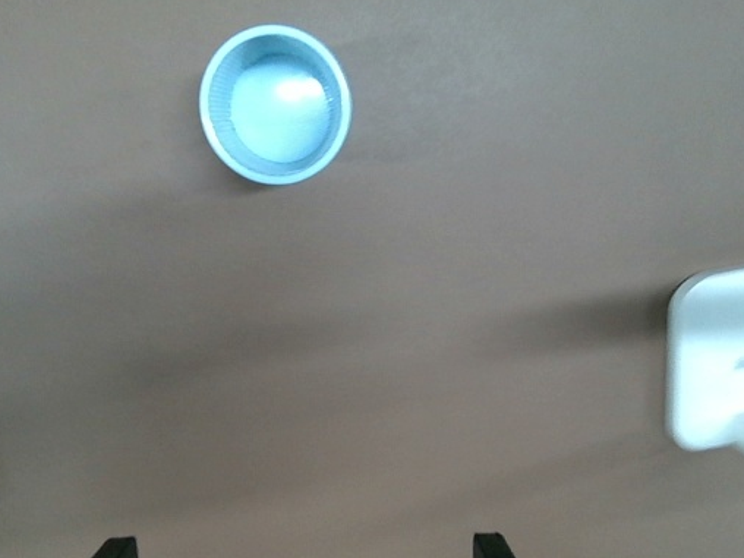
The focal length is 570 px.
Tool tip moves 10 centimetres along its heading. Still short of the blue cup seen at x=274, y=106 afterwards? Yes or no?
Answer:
yes
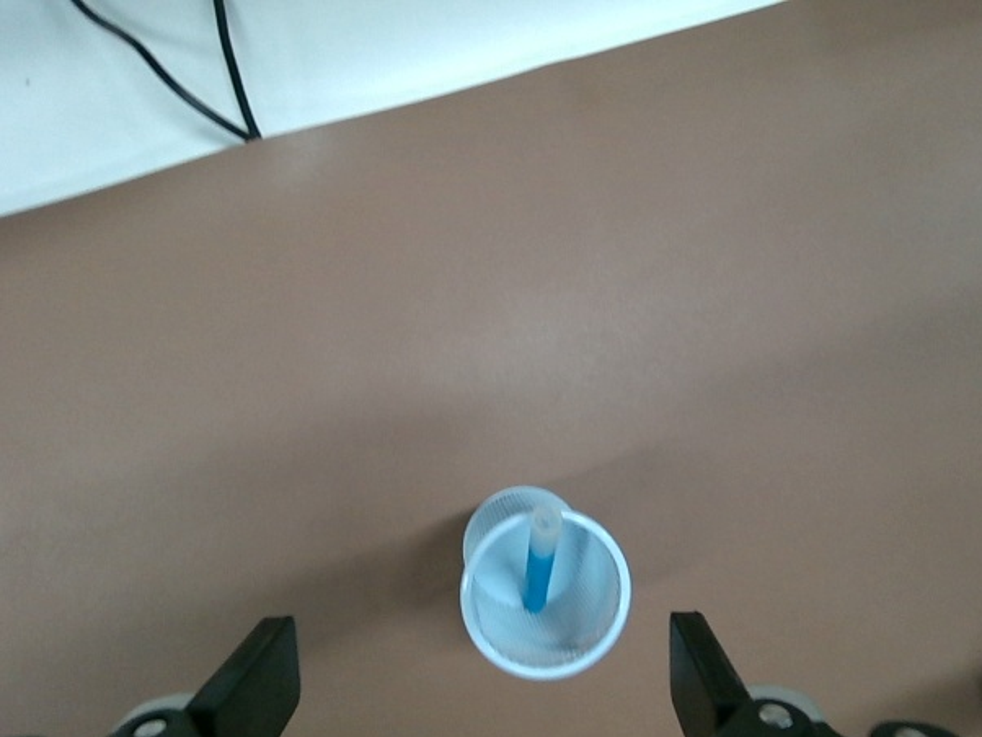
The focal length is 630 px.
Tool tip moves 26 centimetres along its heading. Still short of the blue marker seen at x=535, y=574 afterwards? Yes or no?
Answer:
no
